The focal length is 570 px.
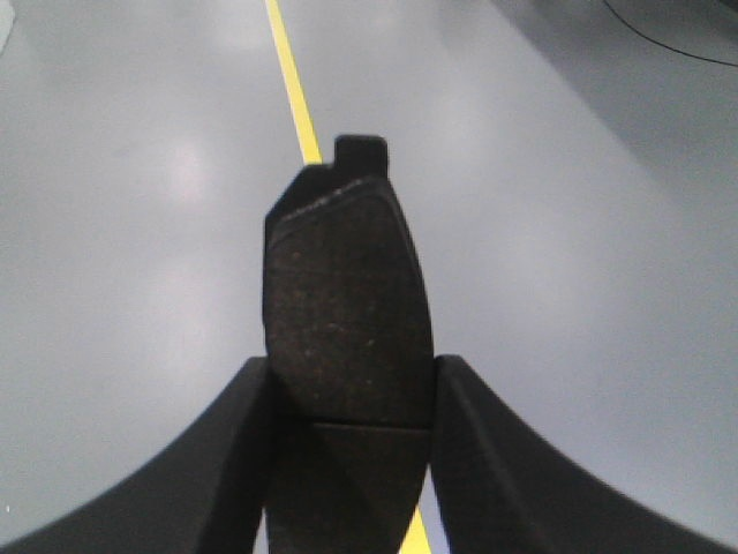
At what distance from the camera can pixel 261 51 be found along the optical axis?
2.375 metres

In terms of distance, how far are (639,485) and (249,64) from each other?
195.8 centimetres

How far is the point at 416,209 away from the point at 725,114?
3.915 feet

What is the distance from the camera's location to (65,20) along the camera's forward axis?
2.676 m

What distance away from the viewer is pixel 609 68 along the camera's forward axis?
220.2cm

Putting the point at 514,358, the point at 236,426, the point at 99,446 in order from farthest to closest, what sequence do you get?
the point at 514,358, the point at 99,446, the point at 236,426

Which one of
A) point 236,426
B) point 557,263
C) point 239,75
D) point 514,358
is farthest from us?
point 239,75

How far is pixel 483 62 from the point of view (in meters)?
2.264

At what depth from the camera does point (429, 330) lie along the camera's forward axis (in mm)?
119

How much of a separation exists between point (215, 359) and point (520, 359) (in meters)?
0.696

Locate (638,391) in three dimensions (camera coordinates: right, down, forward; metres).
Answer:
(0.610, 0.301, 1.227)

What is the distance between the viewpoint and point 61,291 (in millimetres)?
1472

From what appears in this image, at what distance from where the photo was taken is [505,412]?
99 millimetres

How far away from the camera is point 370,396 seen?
12.0 centimetres

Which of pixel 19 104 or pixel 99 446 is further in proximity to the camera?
pixel 19 104

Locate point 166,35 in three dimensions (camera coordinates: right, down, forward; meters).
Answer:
(-0.825, -0.953, 2.514)

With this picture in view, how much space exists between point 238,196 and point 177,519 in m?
1.684

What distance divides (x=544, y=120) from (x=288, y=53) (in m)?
1.074

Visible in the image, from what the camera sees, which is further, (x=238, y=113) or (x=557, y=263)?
(x=238, y=113)

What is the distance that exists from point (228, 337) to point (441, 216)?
0.689 m

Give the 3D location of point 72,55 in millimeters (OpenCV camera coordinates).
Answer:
(-1191, -827, 2416)

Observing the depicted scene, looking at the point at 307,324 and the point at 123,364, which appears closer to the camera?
the point at 307,324

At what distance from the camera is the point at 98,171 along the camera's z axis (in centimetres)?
183.1
